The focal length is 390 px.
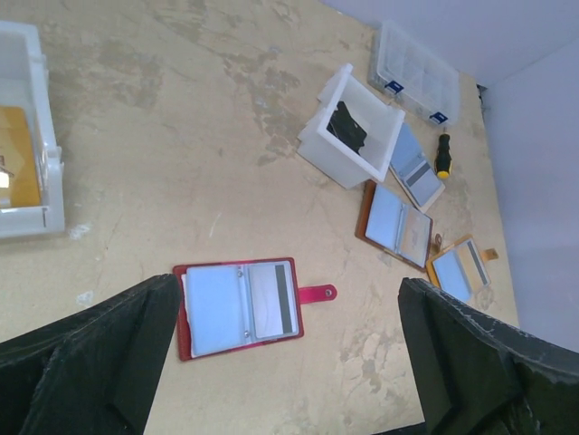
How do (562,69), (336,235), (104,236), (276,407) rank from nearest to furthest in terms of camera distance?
(104,236) → (276,407) → (336,235) → (562,69)

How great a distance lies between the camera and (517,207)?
2.765ft

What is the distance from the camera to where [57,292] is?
0.387m

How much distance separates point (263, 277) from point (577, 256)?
0.634m

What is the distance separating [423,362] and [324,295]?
41.1 cm

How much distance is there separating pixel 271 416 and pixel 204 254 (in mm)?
208

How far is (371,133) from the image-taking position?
0.640 metres

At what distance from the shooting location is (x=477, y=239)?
0.754 metres

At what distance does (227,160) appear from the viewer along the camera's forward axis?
0.517 metres

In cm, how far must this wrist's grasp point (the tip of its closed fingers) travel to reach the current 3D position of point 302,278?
38.7

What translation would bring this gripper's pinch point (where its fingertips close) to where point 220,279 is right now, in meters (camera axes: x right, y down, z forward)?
(-0.081, 0.048, 0.317)

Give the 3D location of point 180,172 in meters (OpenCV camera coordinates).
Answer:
(-0.132, -0.054, 0.481)

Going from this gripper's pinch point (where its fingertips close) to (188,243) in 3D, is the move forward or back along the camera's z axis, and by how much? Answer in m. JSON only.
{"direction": "forward", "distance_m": 0.315}

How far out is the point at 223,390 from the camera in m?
0.441

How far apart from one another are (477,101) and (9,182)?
89.8cm

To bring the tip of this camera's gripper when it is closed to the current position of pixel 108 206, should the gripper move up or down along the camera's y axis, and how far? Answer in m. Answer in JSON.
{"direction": "up", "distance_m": 0.037}

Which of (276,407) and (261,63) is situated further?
(261,63)

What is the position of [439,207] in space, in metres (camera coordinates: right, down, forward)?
(0.280, -0.019, 0.717)

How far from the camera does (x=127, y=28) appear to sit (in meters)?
0.494

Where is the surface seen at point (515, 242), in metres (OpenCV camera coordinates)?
(0.501, 0.055, 0.838)

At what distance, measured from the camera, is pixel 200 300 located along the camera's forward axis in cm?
44.6

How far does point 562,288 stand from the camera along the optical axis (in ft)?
2.427

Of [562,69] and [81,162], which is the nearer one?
[81,162]

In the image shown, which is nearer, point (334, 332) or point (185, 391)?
point (185, 391)

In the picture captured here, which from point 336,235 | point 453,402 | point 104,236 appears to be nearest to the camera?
point 453,402

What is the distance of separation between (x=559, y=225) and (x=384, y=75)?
46.9 centimetres

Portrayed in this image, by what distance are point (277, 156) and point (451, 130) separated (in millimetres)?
444
